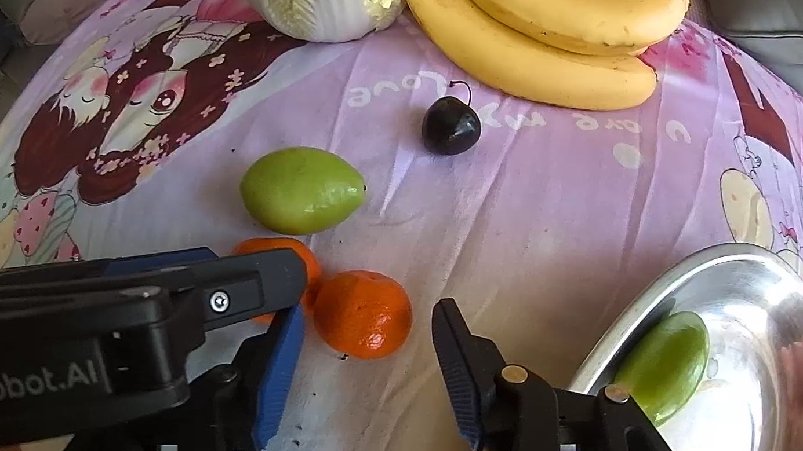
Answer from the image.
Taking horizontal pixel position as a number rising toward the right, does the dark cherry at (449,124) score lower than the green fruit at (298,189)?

no

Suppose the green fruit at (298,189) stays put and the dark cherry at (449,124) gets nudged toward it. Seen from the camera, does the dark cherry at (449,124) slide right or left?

left

